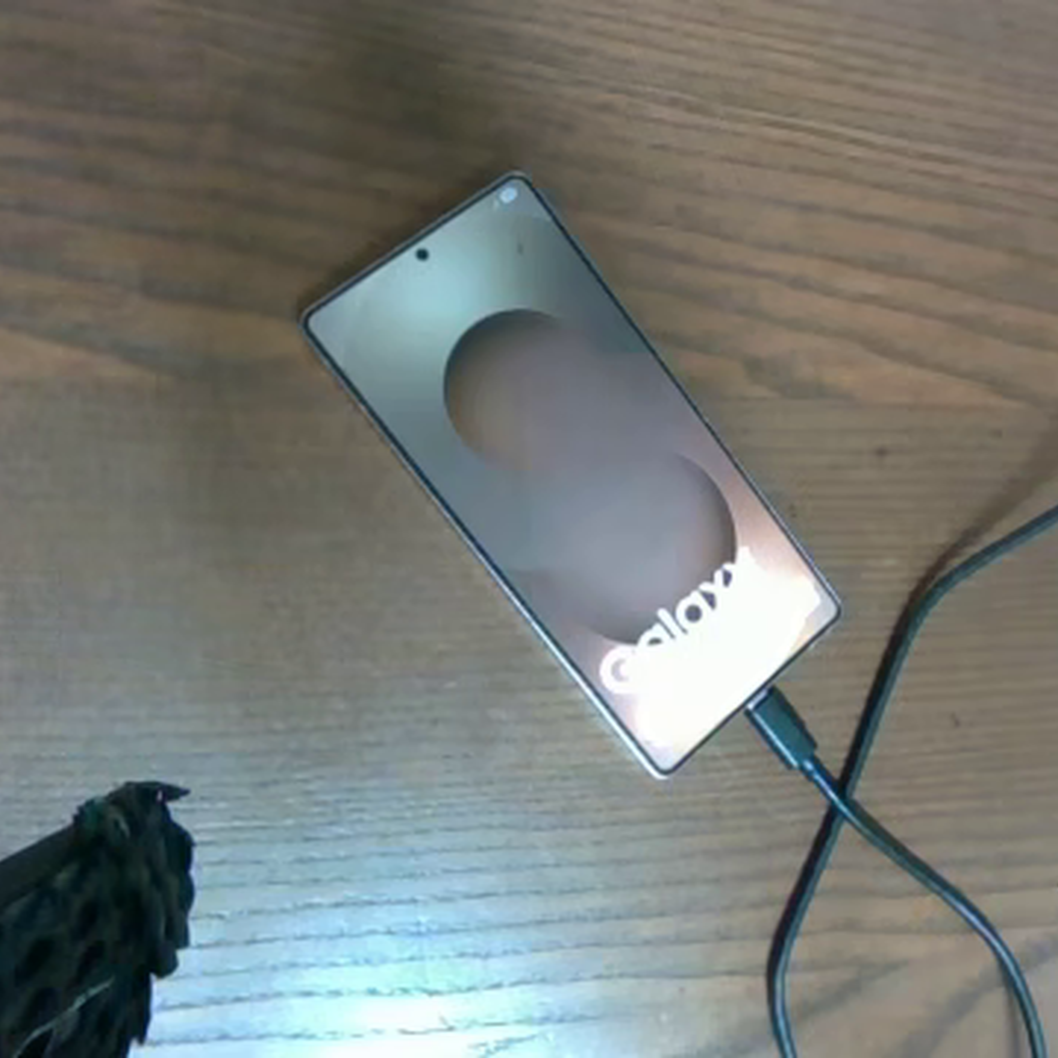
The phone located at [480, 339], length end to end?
Judging from the image, the phone located at [480, 339] is about 162mm long.
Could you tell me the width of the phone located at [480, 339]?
Side to side, the width of the phone located at [480, 339] is about 76mm.
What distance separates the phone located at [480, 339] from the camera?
From the lens, the phone located at [480, 339] is about 263mm away.
